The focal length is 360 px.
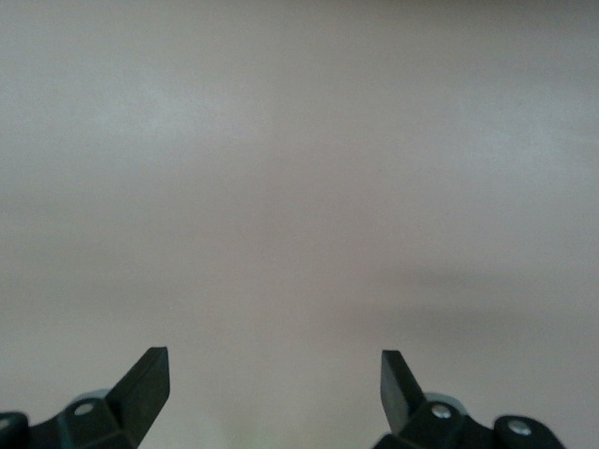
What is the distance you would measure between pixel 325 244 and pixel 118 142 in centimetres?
36.8

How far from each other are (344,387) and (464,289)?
0.856 ft

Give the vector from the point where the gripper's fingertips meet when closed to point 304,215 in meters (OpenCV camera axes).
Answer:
(0.015, -0.076, 0.418)

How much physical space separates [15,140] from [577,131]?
0.882m

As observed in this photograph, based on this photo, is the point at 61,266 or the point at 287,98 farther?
the point at 61,266

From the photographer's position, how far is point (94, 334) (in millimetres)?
619

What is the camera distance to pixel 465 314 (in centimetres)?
59.5

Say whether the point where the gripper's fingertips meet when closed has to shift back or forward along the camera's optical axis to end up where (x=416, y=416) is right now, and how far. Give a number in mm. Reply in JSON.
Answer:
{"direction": "back", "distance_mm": 57}

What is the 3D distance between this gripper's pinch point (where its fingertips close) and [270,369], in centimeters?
49.4

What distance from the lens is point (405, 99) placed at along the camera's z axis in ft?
1.812

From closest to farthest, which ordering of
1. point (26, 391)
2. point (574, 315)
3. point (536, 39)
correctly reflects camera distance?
point (536, 39)
point (574, 315)
point (26, 391)

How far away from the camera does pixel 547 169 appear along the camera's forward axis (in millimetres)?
559

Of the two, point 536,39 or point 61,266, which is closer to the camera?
point 536,39

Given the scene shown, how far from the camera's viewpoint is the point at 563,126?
1.802 feet

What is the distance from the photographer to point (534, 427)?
9.5cm

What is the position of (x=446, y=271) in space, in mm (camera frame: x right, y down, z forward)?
(235, 74, 586)

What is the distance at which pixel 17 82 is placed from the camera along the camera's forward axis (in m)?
0.563

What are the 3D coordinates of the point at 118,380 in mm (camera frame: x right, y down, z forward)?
(-321, 271, 629)

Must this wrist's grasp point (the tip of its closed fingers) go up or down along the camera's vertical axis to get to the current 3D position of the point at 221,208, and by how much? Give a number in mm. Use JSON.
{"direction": "up", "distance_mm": 88}

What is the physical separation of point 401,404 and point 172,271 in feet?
1.778

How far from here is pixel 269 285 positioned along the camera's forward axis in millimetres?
599

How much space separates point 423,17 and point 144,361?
0.590 m

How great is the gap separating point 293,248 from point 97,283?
33.6cm

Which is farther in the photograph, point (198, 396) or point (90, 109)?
point (198, 396)

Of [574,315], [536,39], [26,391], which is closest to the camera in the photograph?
[536,39]

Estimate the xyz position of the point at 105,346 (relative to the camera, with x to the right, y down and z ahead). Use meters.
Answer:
(-0.340, 0.209, 0.622)

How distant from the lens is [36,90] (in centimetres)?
56.4
